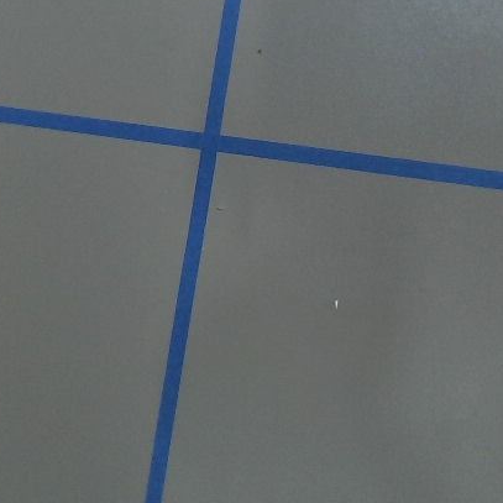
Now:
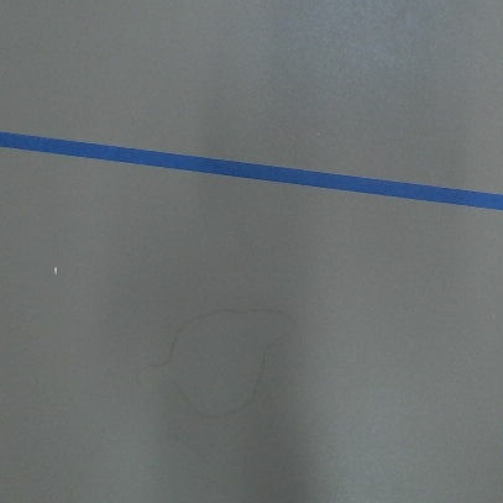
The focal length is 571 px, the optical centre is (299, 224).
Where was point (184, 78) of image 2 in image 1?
[488, 77]
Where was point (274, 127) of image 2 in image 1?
out of view
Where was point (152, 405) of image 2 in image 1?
[452, 464]
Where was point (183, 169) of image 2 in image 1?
[487, 187]
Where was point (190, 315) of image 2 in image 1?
[497, 361]
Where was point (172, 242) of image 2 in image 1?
[474, 274]
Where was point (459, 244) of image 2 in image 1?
out of view
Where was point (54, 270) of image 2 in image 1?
[334, 303]
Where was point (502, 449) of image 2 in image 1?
out of view
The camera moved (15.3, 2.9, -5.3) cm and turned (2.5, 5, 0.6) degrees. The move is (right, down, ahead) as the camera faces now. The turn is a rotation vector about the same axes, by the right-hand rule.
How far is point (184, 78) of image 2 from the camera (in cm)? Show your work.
Same point in image 1: (488, 77)
Lens distortion: small
Corrected for the turn = (488, 77) rotated by (-2.5, -5, -0.6) degrees = (431, 105)
Disparity in x = 431 - 184 = 247 px
Pixels from centre = 431 - 299 = 132 px
Depth = (focal length * move right - pixels from centre * move ahead) / disparity = (571 * 15.3 - 132 * (-5.3)) / 247 = (8736.3 - (-699.6)) / 247 = 9435.9 / 247 = 38.2 cm
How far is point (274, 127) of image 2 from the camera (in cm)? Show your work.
Same point in image 1: out of view, so can't triangulate
Estimated depth ≈ 37.8 cm
